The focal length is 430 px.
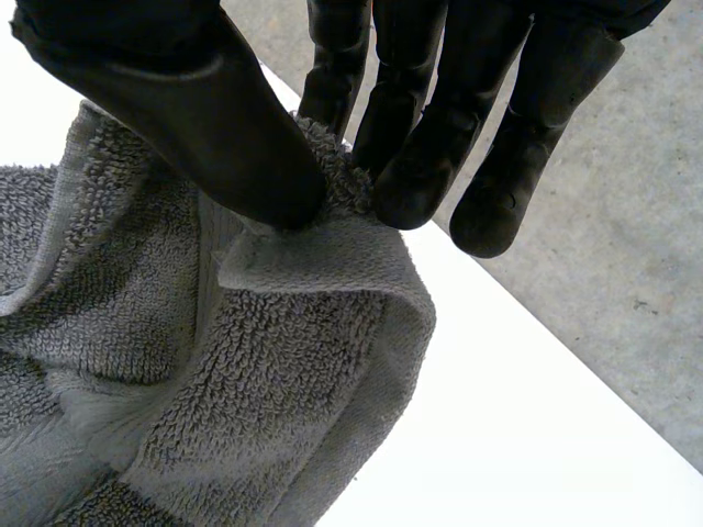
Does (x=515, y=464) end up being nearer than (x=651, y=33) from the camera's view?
Yes

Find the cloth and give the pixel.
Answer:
(276, 384)

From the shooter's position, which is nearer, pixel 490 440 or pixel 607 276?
pixel 490 440

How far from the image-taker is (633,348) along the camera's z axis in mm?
553

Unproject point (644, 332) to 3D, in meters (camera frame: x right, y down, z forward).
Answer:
(0.376, 0.092, 0.544)

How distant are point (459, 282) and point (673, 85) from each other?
327 millimetres

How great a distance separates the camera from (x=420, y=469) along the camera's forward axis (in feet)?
0.848

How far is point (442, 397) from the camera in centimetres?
32.2

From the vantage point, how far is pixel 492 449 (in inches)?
12.43

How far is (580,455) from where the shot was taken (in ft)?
1.278

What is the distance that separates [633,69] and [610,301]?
0.926 feet

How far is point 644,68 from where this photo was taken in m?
0.496

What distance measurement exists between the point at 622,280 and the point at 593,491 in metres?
0.288

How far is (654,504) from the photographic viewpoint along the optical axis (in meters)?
0.408

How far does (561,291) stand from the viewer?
1.913 ft

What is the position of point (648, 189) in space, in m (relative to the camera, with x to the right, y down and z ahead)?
(0.361, -0.085, 0.515)

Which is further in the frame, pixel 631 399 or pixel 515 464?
pixel 631 399

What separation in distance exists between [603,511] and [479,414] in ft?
0.439
